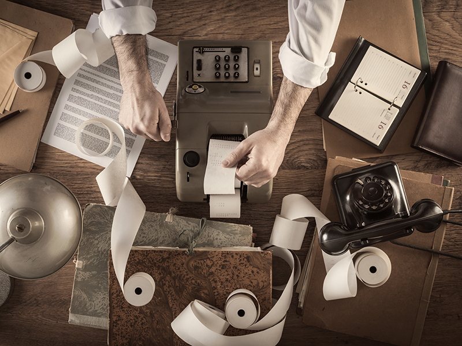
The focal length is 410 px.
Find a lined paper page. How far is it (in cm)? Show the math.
Pixel: (364, 114)
Opposite edges: (338, 101), (389, 127)
Apparent size = sqrt((389 - 338)**2 + (127 - 101)**2) = 57 px
Physical size ~ 12.4 cm
Depth = focal length * physical size / apparent size = 410 * 12.4 / 57 = 89.2 cm
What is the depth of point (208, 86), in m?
0.823
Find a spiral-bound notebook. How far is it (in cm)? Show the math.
Pixel: (371, 94)
Opposite edges: (346, 131), (395, 57)
Apparent size = sqrt((395 - 346)**2 + (131 - 57)**2) = 89 px
Physical size ~ 19.0 cm
Depth = focal length * physical size / apparent size = 410 * 19.0 / 89 = 87.5 cm
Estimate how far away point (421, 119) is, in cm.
87.4
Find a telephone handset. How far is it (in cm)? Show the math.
Pixel: (375, 210)
Opposite edges: (321, 228), (436, 202)
Apparent size = sqrt((436 - 321)**2 + (228 - 202)**2) = 118 px
Physical size ~ 22.1 cm
Depth = focal length * physical size / apparent size = 410 * 22.1 / 118 = 76.8 cm
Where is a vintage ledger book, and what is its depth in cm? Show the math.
Pixel: (146, 235)
Opposite edges: (74, 280), (250, 226)
Apparent size = sqrt((250 - 74)**2 + (280 - 226)**2) = 184 px
Physical size ~ 37.8 cm
Depth = focal length * physical size / apparent size = 410 * 37.8 / 184 = 84.2 cm
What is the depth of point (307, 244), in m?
0.888
